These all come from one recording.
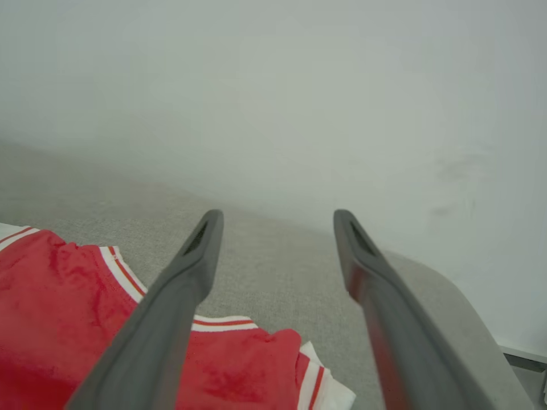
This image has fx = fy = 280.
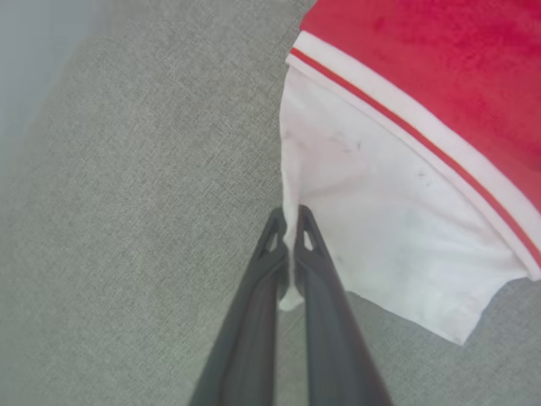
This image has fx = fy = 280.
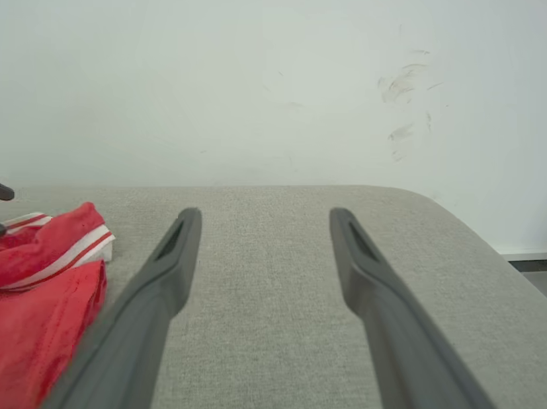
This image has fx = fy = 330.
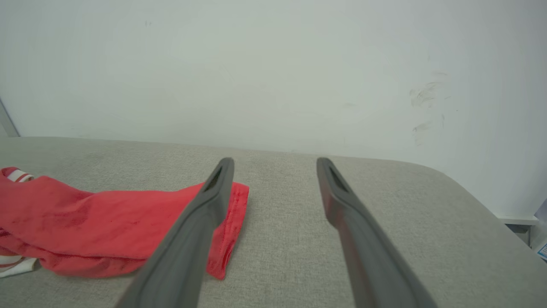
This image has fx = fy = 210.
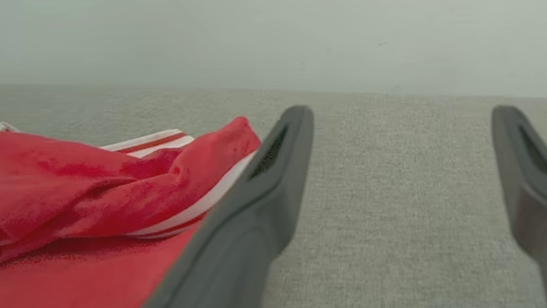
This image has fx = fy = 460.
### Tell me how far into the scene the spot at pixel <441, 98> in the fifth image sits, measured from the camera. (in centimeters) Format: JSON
{"estimate_cm": 39.6}

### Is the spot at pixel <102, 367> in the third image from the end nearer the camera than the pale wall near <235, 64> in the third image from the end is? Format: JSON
{"estimate": true}

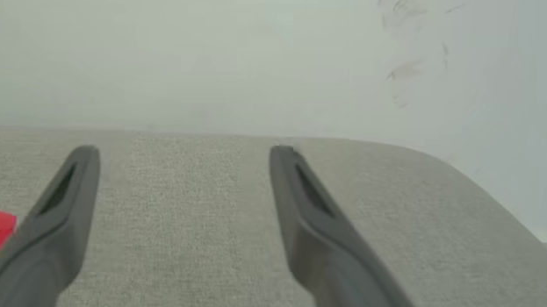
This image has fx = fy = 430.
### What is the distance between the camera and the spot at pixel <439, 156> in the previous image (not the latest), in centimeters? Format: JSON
{"estimate_cm": 31.2}

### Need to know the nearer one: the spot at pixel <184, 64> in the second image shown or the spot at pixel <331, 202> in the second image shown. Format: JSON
{"estimate": "spot at pixel <331, 202> in the second image shown"}

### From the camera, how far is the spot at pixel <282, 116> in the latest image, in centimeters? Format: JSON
{"estimate_cm": 64.0}

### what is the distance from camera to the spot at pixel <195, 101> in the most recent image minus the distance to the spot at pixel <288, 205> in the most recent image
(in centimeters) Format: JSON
{"estimate_cm": 50.4}

